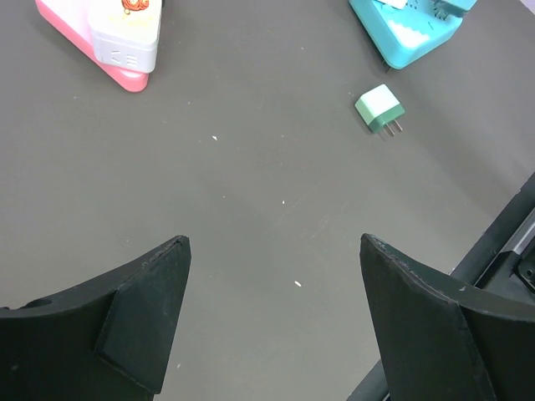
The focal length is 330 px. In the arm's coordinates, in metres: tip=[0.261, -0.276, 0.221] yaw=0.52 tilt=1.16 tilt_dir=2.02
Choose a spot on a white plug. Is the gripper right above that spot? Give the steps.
White plug: pixel (123, 25)
Spot straight below the gripper: (244, 273)
Offset right in the picture ~ -0.119 m
Offset up in the picture ~ 0.205 m
Picture right, in the arm's axes = (cos(yaw), sin(yaw)) = (cos(0.52), sin(0.52)) = (0.868, 0.497)
Picture up, in the arm's axes = (-sin(yaw), cos(yaw)) = (-0.497, 0.868)
Move = offset right * picture right + offset up * picture up = -0.119 * (0.868, 0.497) + 0.205 * (-0.497, 0.868) = (-0.205, 0.119) m
Target = tip + move = (0.261, -0.276) + (-0.205, 0.119) = (0.056, -0.157) m
Length of the move = sqrt((-0.205)**2 + 0.119**2) = 0.237 m
Lined up (within 0.02 m)? 0.237 >= 0.02, so no
